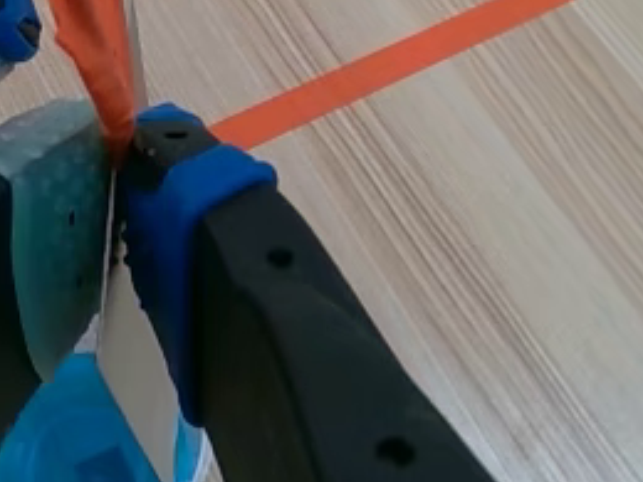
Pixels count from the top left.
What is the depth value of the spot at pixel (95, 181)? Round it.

About 12 cm

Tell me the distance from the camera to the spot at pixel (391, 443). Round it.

About 7 cm

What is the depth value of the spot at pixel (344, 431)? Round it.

About 7 cm

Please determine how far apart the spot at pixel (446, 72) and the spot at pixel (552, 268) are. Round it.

About 11 cm

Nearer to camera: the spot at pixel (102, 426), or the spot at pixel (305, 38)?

The spot at pixel (102, 426)

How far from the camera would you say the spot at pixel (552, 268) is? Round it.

About 46 cm

